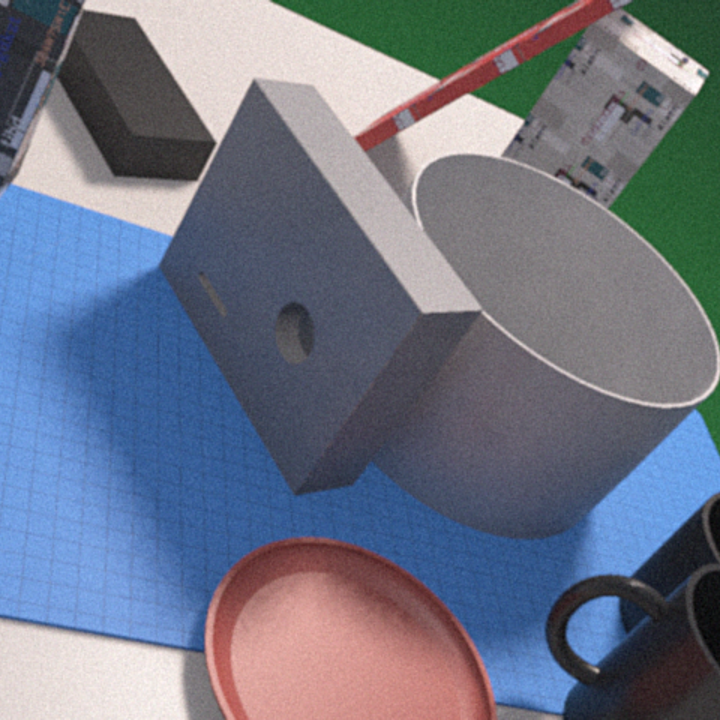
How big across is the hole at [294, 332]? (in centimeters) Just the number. 2.9
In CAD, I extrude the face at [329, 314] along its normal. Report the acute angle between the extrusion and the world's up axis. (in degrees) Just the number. 90
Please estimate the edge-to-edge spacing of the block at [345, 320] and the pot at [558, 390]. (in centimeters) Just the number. 1.4
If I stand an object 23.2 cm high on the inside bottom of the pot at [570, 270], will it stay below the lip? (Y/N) N.
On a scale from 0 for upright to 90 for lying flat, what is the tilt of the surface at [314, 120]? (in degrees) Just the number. 90
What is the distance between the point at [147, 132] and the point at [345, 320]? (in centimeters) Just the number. 21.3
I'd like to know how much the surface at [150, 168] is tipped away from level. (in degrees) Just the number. 90
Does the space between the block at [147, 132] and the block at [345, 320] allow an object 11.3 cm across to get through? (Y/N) N.
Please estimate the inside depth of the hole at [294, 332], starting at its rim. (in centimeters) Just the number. 1.4
